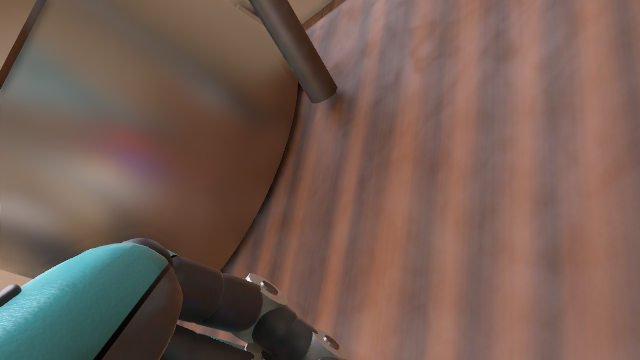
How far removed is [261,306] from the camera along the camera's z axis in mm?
106

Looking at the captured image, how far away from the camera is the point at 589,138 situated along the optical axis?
9.91 inches

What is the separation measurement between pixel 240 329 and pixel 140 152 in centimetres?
33.8

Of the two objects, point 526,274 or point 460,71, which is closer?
point 526,274

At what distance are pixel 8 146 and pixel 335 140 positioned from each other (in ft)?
0.777

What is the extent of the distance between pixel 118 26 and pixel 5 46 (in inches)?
82.22

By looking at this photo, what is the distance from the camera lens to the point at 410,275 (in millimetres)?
306

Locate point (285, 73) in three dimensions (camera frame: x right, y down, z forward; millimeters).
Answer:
(-33, -101, 510)

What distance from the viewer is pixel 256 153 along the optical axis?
465 millimetres

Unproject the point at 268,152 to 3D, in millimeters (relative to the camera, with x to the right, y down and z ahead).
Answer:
(-45, -24, 472)

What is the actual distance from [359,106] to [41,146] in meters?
0.236

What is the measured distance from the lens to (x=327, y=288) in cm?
36.1

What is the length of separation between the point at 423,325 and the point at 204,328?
253mm

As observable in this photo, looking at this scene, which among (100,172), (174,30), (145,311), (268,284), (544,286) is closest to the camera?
(145,311)

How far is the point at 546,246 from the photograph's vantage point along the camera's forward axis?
24.7cm

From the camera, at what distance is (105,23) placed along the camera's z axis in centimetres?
40.0

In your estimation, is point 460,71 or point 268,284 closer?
point 268,284

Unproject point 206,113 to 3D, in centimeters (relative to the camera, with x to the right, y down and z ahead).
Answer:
(-9.3, -5.5, 44.0)

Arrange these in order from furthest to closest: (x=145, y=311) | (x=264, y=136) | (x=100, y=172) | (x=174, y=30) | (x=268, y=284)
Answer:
(x=264, y=136)
(x=174, y=30)
(x=100, y=172)
(x=268, y=284)
(x=145, y=311)

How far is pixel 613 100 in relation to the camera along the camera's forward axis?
0.250 m

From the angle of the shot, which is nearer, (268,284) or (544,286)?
(268,284)

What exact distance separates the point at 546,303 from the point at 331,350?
6.46 inches

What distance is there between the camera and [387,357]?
0.295 m
